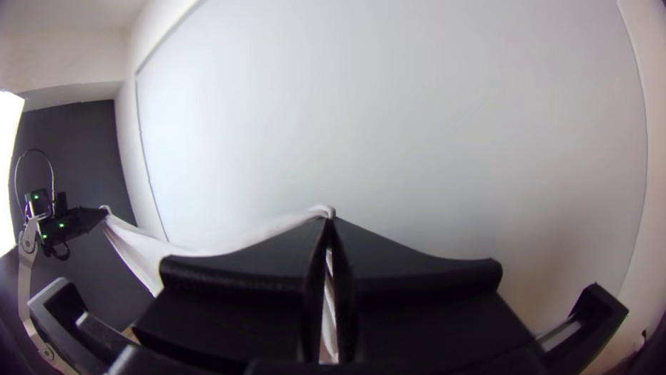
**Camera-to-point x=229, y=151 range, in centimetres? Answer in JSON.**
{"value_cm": 61.5}

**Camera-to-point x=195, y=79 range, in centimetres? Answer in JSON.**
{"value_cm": 61.6}

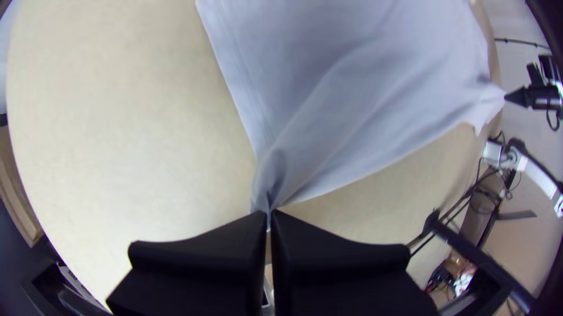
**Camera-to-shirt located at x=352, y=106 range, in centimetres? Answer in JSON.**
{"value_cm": 17.0}

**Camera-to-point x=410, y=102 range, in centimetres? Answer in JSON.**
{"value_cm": 18.7}

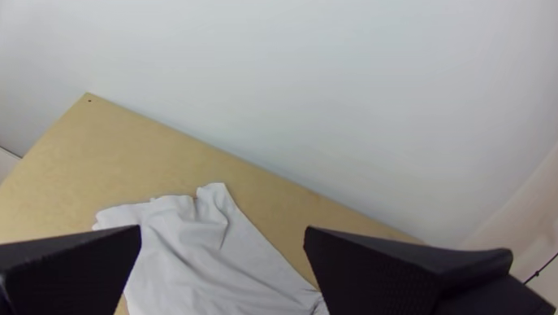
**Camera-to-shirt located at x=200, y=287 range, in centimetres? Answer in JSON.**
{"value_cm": 37.0}

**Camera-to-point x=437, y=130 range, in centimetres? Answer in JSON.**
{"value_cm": 64.2}

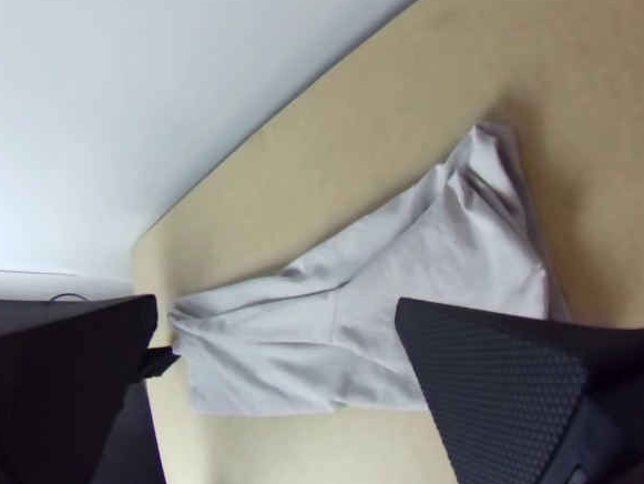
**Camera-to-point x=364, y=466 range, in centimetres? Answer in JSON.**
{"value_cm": 36.3}

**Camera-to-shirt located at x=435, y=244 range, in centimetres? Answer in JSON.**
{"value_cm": 30.6}

